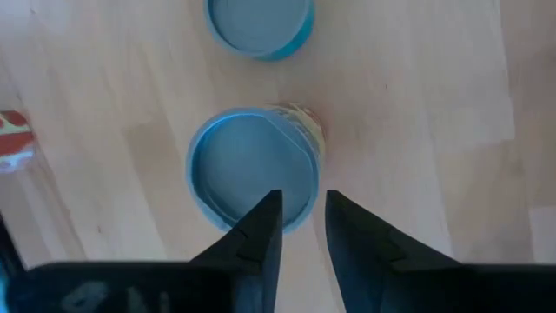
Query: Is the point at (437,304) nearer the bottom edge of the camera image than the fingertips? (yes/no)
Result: yes
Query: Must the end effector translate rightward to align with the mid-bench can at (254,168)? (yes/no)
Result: no
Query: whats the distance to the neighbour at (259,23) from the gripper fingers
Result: 11.8 centimeters
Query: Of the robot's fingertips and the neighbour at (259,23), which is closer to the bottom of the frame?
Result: the robot's fingertips
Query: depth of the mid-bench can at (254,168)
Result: 13.5 centimeters
